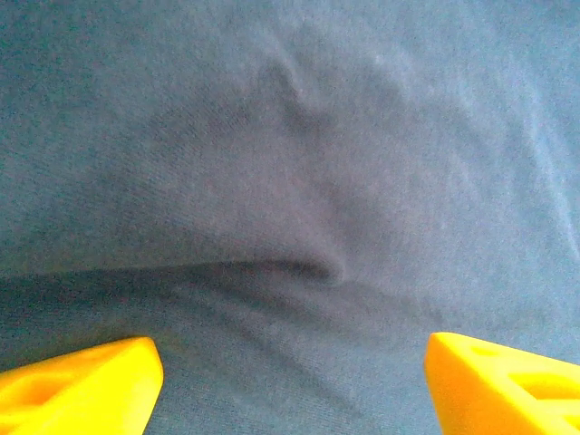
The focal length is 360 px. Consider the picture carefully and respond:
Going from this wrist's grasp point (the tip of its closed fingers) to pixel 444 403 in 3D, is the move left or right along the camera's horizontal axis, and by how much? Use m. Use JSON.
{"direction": "right", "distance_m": 0.037}

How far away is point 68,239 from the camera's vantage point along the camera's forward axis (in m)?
0.082

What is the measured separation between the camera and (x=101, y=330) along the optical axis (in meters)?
0.086

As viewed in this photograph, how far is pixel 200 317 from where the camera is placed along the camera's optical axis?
0.319ft

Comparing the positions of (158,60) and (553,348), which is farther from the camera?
(553,348)

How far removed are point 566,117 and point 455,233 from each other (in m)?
0.102

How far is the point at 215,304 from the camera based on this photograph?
0.099 m

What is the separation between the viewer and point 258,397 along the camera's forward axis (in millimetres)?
106

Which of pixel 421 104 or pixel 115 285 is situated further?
pixel 421 104

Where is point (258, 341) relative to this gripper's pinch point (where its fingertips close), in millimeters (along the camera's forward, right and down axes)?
(13, -9, 1)

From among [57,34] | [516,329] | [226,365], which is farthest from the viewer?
[516,329]

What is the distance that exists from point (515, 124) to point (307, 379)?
0.144 metres

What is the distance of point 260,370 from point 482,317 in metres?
0.107

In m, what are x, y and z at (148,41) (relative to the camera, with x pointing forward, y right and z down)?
(0.088, -0.034, -0.044)

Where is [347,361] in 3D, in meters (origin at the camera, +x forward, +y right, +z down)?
(0.122, 0.022, 0.049)

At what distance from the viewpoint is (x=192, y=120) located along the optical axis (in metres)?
0.094

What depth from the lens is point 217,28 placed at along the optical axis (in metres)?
0.096

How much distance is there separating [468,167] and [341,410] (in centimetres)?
10.8

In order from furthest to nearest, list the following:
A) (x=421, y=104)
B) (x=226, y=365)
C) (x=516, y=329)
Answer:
(x=516, y=329)
(x=421, y=104)
(x=226, y=365)

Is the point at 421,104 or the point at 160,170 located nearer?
the point at 160,170

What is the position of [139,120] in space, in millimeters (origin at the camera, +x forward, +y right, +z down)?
(88, -36, -24)

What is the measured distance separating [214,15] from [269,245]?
0.065 metres

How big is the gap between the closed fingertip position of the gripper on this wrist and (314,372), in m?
0.029

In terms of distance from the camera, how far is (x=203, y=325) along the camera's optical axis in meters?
0.098

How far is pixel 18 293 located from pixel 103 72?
5.4 cm

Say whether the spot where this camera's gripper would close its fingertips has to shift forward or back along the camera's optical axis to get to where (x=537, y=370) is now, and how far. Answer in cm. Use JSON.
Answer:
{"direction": "back", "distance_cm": 2.3}

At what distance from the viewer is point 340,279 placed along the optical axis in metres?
0.119
